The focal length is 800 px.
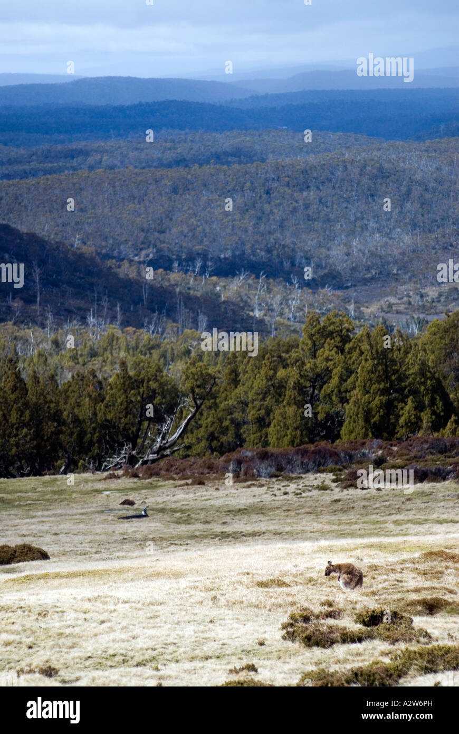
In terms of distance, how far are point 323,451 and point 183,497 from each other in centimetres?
896

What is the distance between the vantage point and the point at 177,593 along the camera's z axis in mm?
15414

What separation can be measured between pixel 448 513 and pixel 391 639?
16.9 meters

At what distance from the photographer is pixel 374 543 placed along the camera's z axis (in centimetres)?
2212

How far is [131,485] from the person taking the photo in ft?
137

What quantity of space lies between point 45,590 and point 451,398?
132 ft

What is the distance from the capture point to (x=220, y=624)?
13250 millimetres

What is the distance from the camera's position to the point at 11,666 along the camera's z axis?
1124 cm

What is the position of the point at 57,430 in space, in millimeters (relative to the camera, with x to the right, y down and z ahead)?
(-11554, 4277, 53969)

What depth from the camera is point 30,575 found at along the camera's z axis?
19.2m

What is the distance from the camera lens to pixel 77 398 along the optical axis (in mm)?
56469

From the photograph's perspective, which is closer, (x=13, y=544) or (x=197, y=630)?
(x=197, y=630)

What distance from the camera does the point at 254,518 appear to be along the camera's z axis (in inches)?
1216

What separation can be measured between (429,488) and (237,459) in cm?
1286

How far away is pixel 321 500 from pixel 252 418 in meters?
20.8

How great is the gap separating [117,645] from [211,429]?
141ft

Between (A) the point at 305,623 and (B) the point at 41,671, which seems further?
(A) the point at 305,623

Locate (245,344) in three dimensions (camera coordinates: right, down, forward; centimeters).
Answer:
(133, -189, 6619)

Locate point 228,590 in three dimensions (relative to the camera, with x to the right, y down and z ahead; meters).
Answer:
(-0.02, 4.34, 15.61)

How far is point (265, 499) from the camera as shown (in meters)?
34.8
